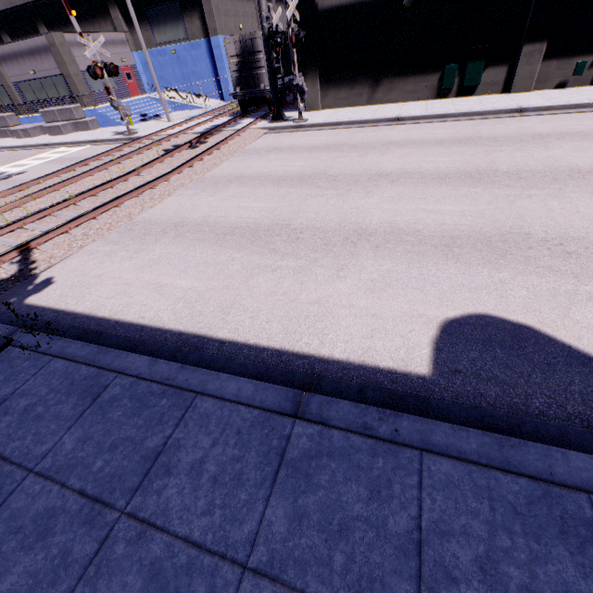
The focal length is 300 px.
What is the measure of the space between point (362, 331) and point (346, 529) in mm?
2473

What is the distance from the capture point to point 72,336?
196 inches

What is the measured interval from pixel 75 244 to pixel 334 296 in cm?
713

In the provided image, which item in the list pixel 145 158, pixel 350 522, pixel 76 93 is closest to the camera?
pixel 350 522

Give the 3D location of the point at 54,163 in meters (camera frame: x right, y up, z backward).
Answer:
(-14.01, 7.69, -17.14)

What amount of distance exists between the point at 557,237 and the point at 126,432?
7.64 metres

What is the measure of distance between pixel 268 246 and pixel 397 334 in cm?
359

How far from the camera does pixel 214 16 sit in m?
25.7

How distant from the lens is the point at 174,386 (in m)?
3.68

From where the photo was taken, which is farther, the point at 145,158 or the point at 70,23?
the point at 70,23

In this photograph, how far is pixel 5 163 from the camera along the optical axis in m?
19.1

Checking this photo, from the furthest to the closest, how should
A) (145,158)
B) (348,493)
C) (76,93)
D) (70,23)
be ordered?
1. (70,23)
2. (76,93)
3. (145,158)
4. (348,493)

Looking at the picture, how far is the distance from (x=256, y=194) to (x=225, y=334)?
5.99m

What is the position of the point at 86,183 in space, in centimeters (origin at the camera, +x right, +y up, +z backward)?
(-863, 463, -1219)

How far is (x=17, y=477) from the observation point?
3.05 meters

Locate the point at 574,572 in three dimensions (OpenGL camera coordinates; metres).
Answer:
(1.94, -1.92, -2.07)

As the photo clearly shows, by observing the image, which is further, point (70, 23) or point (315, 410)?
point (70, 23)

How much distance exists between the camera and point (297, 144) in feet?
44.8

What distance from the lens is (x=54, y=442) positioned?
10.9 feet

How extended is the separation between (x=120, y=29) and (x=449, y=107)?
32774mm

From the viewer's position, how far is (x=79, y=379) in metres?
3.97

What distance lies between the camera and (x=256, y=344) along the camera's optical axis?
4.43 meters

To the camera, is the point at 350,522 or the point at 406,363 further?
the point at 406,363
